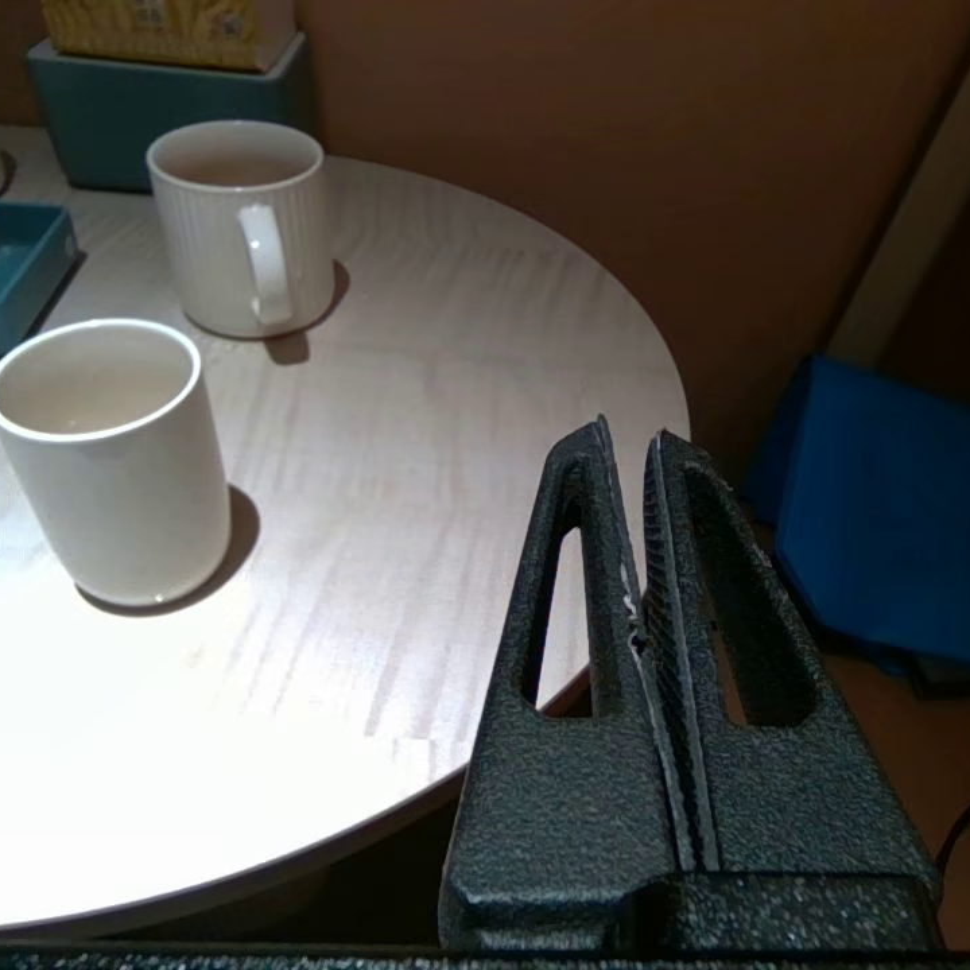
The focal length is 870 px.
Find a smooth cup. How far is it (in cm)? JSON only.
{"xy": [108, 460], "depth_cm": 30.2}
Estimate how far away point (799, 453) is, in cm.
75.7
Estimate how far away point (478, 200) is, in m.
0.684
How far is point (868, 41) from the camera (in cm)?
67.4
